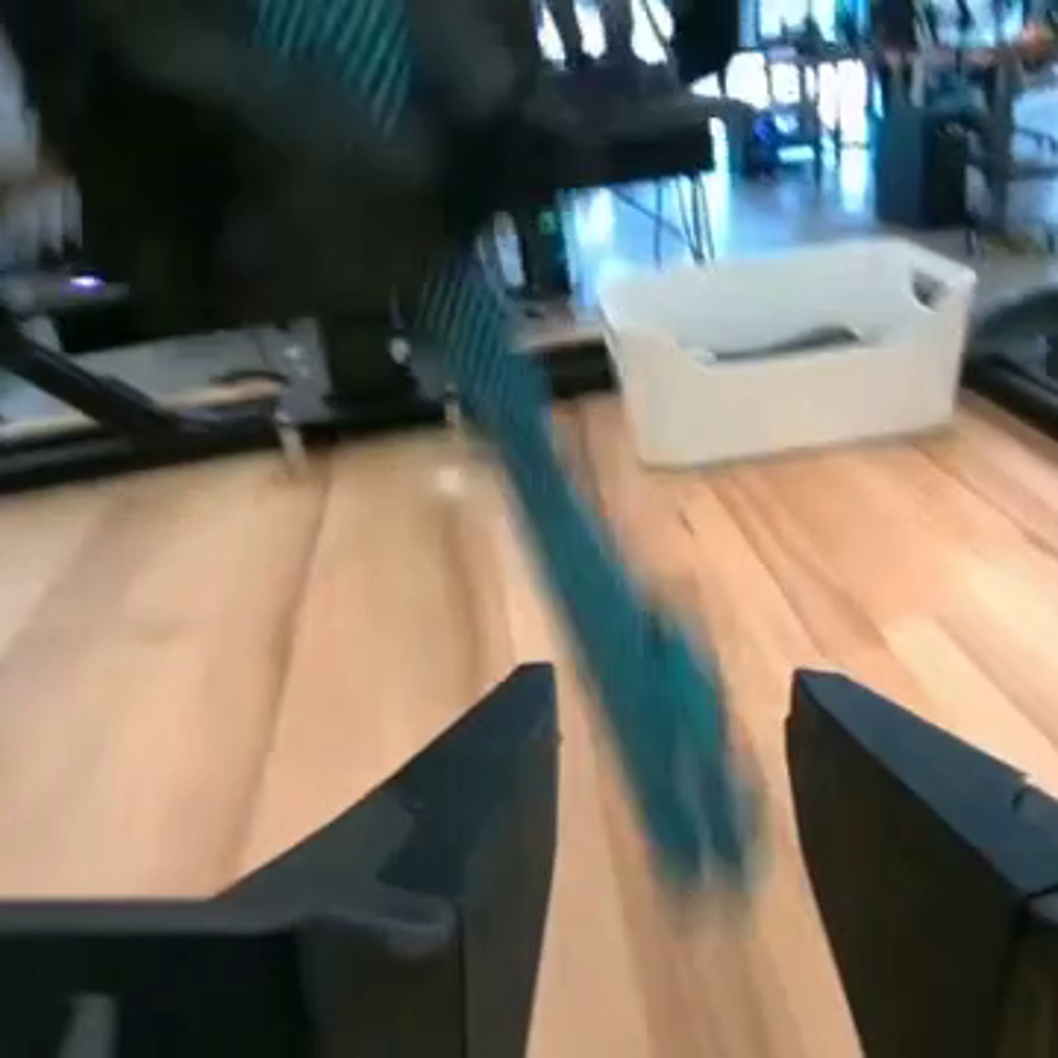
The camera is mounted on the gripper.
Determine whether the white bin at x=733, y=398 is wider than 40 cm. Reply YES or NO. NO
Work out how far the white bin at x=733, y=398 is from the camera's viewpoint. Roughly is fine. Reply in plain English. Along the camera's viewing axis, the white bin at x=733, y=398 is 50 cm out.
